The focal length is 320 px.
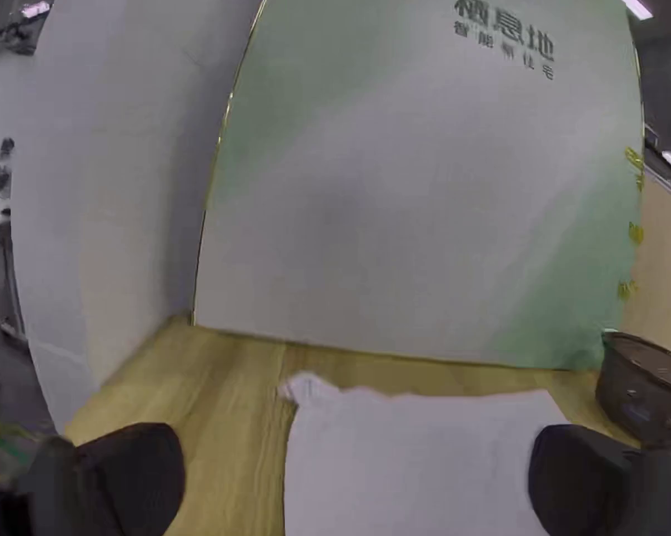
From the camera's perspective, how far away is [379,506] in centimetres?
29.1

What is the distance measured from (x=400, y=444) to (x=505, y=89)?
0.76m

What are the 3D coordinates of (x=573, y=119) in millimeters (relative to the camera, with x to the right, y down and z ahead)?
(614, -401, 614)

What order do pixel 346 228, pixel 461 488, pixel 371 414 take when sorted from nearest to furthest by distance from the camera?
pixel 461 488
pixel 371 414
pixel 346 228

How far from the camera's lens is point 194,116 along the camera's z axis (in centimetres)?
50.0

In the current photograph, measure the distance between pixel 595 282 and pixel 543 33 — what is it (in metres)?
0.71

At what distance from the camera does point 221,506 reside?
0.26 m

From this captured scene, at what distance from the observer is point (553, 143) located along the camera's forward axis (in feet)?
2.04

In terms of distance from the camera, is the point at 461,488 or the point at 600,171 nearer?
the point at 461,488

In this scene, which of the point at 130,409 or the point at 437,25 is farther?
the point at 437,25

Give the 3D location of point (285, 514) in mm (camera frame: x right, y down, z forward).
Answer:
(-57, 258, 265)

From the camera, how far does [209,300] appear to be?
592mm

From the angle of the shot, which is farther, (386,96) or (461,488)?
(386,96)

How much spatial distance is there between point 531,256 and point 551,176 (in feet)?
0.69

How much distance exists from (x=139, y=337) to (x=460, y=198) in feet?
2.28

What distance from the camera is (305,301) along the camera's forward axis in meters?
0.64

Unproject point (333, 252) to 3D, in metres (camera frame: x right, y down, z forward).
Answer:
(-0.005, -0.032, 0.630)

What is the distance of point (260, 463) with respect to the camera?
0.33m

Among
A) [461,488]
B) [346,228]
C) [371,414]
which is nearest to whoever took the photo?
[461,488]

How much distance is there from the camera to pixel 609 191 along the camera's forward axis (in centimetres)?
65.5

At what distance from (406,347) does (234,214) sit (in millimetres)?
456

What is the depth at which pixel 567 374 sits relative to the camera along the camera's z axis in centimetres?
71.5

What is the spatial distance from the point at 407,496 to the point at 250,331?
442 mm
